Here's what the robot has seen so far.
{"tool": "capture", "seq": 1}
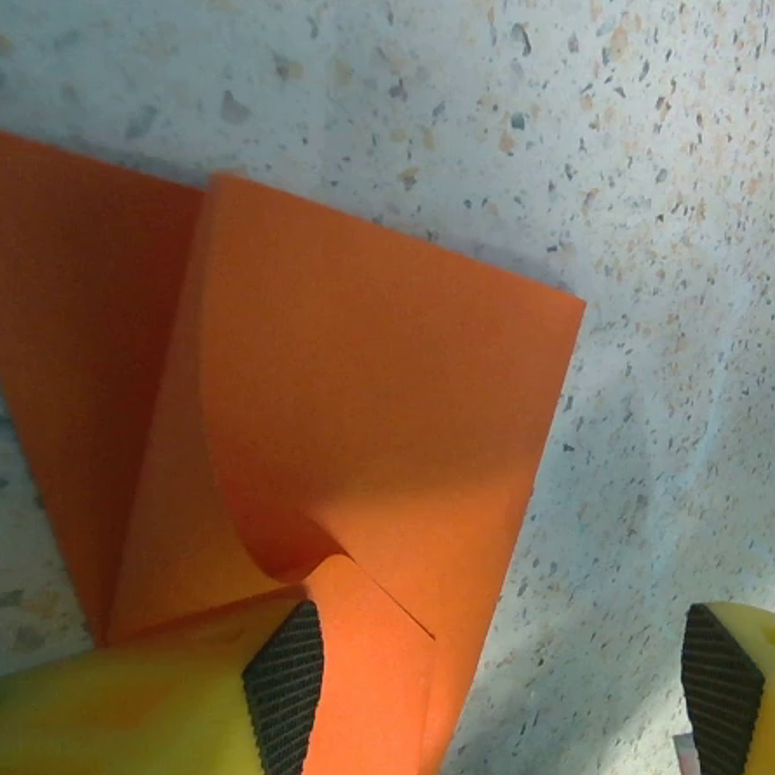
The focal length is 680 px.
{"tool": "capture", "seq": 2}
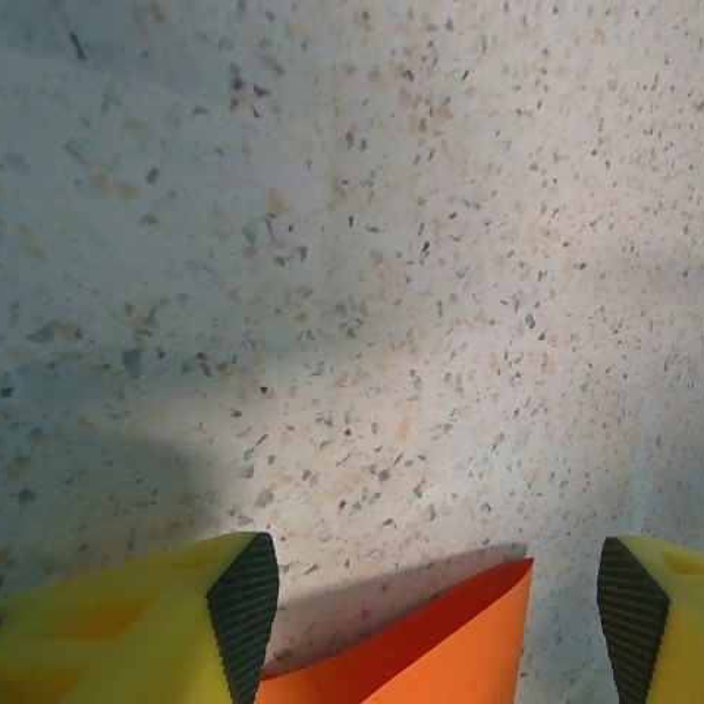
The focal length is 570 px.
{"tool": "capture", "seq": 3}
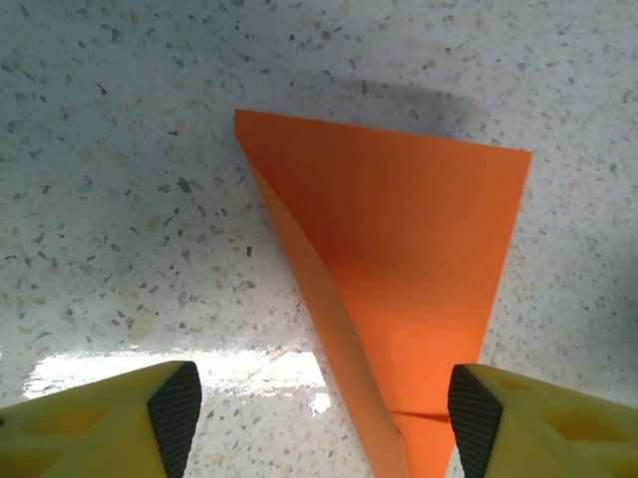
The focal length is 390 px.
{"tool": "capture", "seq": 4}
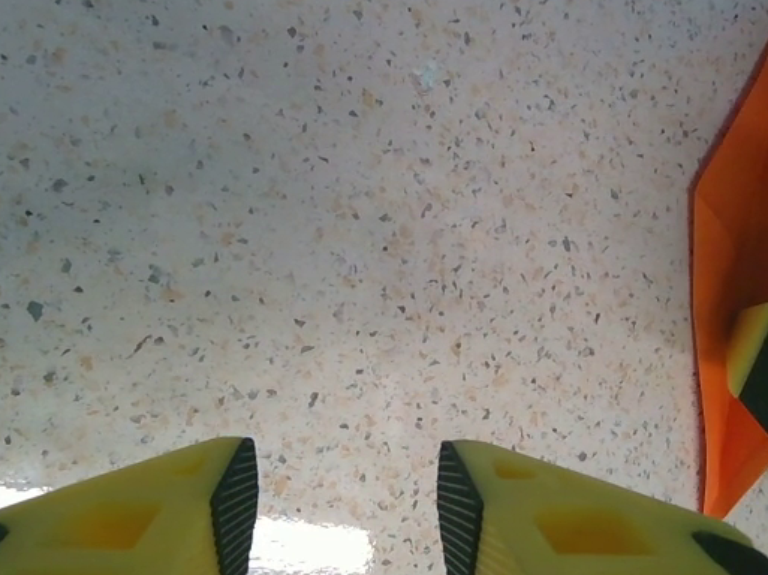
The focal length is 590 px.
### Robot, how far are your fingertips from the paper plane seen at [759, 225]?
About 22cm from the paper plane seen at [759, 225].

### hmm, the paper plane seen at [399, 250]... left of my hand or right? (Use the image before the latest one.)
Right for the paper plane seen at [399, 250].

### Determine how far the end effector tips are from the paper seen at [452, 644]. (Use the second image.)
It's 5cm.

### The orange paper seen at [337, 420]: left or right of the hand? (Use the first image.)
Going by the photo, left.

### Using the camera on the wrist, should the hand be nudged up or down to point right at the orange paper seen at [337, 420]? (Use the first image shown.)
That's a move up.

